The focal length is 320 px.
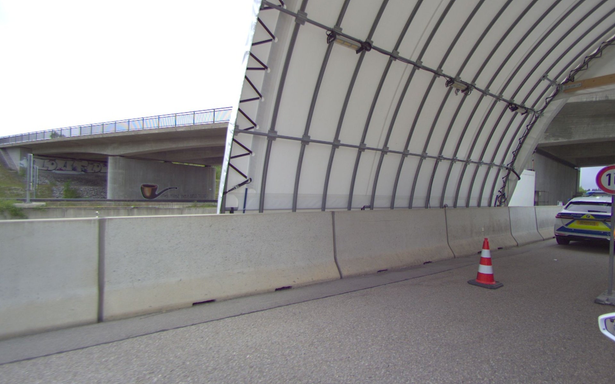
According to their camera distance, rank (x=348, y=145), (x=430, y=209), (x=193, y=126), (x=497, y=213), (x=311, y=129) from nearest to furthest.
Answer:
(x=311, y=129) → (x=348, y=145) → (x=430, y=209) → (x=497, y=213) → (x=193, y=126)

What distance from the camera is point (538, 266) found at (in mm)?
6667

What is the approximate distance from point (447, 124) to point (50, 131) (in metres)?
51.8

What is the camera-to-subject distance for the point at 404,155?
7472 mm

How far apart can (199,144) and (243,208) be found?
27.7m

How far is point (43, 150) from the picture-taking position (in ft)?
158

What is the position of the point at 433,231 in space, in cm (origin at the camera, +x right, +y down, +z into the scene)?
(294, 88, 734)

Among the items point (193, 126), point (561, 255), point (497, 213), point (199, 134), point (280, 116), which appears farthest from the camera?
point (199, 134)

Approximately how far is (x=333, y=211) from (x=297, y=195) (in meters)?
0.78

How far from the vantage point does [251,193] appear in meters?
5.59

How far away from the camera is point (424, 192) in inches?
332

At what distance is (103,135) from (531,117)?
3982 cm

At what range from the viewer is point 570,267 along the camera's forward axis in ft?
21.8

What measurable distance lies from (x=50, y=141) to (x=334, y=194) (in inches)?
1983

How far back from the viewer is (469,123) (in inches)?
331

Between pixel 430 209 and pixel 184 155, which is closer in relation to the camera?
pixel 430 209

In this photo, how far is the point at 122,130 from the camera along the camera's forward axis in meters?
34.4

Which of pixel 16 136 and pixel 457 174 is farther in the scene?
pixel 16 136

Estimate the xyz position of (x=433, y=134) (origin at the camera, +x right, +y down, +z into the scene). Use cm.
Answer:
(314, -139, 784)

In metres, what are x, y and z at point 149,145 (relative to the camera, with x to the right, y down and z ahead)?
(-17.27, -4.89, 34.86)

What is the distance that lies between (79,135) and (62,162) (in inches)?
755

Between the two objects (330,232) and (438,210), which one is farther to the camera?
(438,210)

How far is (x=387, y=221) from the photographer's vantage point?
6.51 metres
